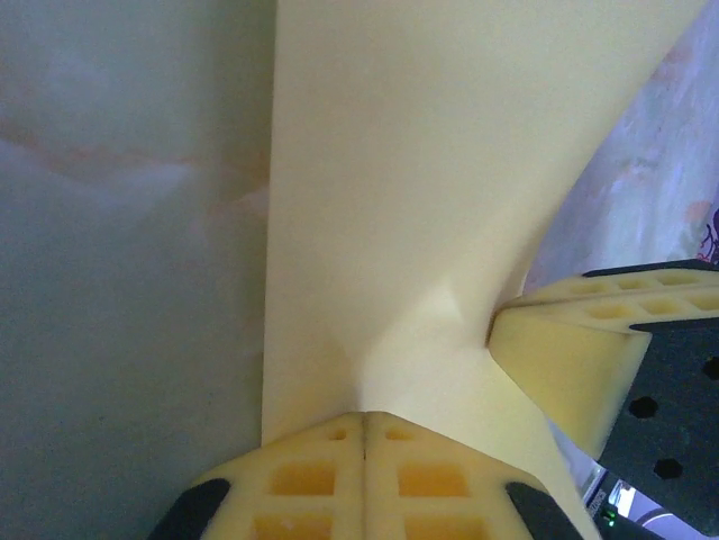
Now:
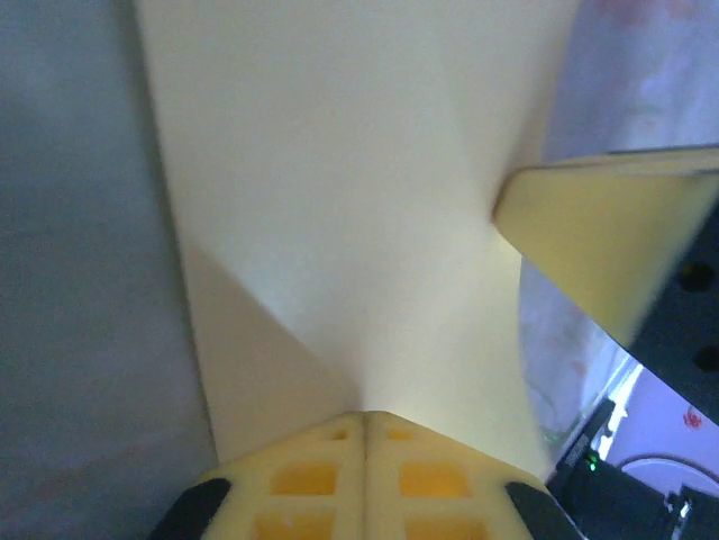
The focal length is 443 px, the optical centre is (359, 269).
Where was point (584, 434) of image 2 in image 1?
[601, 490]
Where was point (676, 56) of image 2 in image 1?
[643, 153]
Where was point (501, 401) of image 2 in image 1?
hidden
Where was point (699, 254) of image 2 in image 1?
[648, 374]
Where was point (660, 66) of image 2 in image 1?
[628, 166]
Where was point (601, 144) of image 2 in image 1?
[581, 242]
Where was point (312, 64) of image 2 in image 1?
[344, 273]
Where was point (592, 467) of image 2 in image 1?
[611, 523]
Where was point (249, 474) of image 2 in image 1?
on the gripper
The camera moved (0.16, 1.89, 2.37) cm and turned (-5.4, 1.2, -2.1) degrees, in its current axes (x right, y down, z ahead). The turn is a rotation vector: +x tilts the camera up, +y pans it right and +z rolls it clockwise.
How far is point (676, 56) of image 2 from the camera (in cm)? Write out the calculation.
Same point in image 1: (643, 153)
Lens distortion: small
Without the rotation = (643, 153) rotated by (5.4, -1.2, 2.1) degrees = (643, 120)
Disparity in y = 120 − 56 = 64 px
Pixels from centre = 120 − 269 = -149 px
Depth = (focal length × move down − pixels from centre × move ahead) / disparity = (443 × 1.89 − (-149) × 2.37) / 64 = (837.27 − (-353.13)) / 64 = 1190.4 / 64 = 18.6 cm
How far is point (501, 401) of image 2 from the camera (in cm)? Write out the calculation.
Same point in image 1: hidden, so can't triangulate
Depth ≈ 16.9 cm
